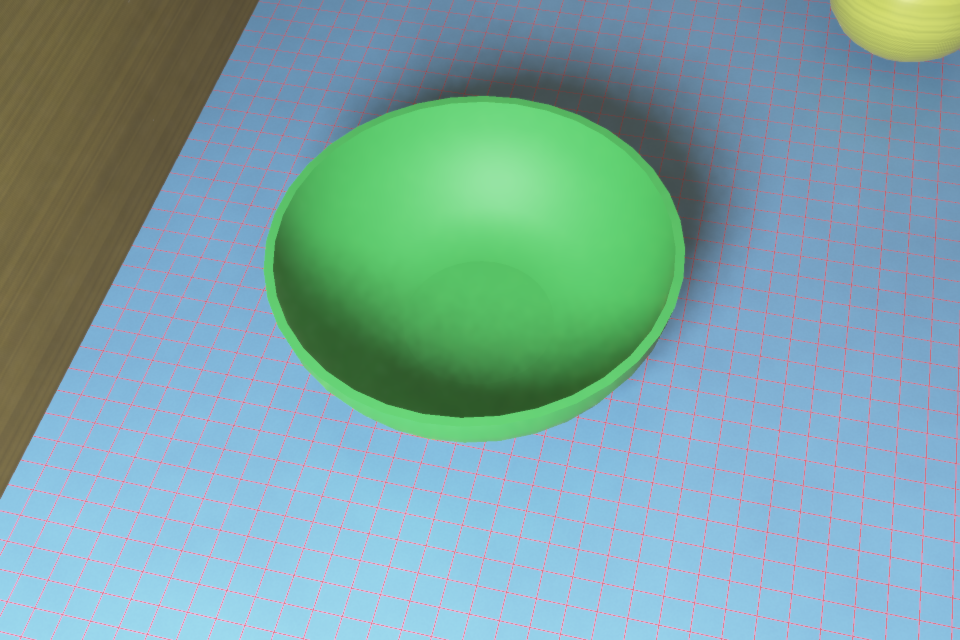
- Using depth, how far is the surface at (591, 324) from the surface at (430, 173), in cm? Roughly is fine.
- 8 centimeters
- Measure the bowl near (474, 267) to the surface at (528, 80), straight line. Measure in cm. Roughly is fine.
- 10 centimeters
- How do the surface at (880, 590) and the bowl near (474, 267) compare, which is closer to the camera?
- the surface at (880, 590)
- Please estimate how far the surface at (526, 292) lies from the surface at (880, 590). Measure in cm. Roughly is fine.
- 15 centimeters
